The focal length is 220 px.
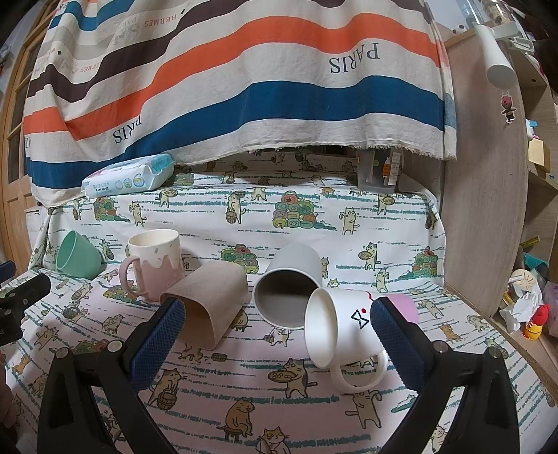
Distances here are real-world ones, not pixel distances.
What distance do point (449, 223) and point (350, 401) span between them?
37.5 centimetres

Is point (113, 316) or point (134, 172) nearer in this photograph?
point (113, 316)

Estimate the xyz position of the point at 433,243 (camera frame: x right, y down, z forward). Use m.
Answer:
(0.320, 0.032, 0.381)

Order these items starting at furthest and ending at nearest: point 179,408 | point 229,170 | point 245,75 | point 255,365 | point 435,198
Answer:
point 229,170
point 435,198
point 245,75
point 255,365
point 179,408

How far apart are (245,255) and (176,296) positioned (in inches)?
7.92

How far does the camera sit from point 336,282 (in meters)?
0.392

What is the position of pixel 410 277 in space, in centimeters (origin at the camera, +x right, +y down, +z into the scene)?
(27.1, 10.1, 39.4)

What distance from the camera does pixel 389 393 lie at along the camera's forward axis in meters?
0.147

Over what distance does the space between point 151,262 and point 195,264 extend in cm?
13.8

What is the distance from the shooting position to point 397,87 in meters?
0.261

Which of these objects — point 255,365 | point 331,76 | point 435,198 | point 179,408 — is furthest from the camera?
point 435,198

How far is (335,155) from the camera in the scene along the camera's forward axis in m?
0.510

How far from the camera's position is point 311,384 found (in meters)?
0.168

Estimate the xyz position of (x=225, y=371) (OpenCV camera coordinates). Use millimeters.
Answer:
(-53, 142, 183)

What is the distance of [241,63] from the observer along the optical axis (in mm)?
307

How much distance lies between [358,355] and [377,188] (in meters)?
0.293

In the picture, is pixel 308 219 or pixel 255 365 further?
pixel 308 219

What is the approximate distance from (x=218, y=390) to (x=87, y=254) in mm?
395

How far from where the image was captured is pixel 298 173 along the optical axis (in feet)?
1.553

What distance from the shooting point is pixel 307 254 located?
0.988ft

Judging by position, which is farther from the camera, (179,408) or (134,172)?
(134,172)

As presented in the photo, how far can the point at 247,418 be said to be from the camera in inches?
5.15

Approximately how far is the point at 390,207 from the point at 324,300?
0.840ft
